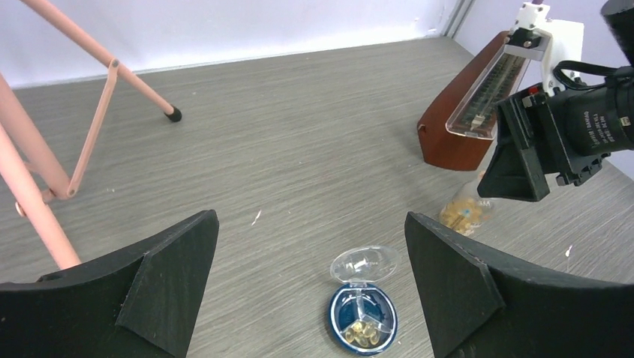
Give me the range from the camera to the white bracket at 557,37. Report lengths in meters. That's 0.277 m.
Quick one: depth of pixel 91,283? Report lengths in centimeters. Close to 6.7 cm.
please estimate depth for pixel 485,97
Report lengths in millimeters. About 451 mm from the camera.
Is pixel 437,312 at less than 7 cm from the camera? nope
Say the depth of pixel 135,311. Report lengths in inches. Depth: 3.2 in.
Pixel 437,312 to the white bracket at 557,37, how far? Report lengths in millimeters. About 288 mm apart.
